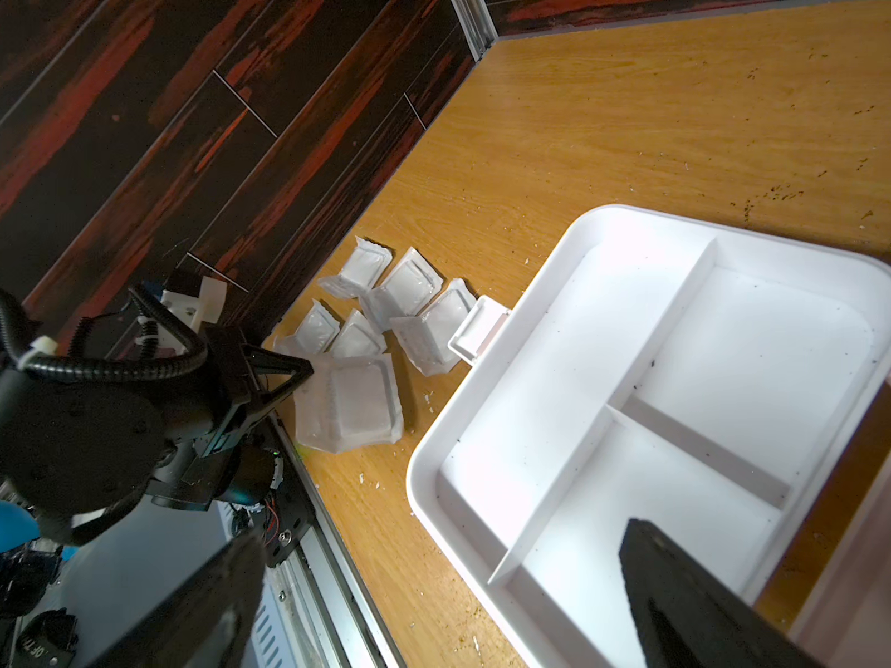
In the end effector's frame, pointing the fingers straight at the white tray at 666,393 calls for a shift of 12 centimetres right and 3 centimetres down.
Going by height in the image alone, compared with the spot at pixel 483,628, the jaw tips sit higher.
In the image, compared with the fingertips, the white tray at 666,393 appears higher.
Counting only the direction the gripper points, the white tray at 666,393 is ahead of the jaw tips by 10 centimetres.
